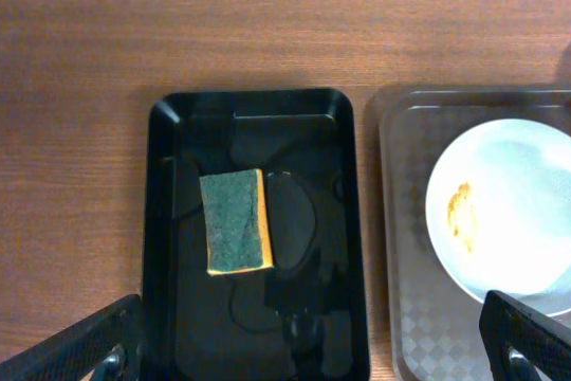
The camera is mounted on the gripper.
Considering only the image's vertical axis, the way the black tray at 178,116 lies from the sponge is up.
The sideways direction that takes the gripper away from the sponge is right.
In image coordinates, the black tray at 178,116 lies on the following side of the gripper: left.
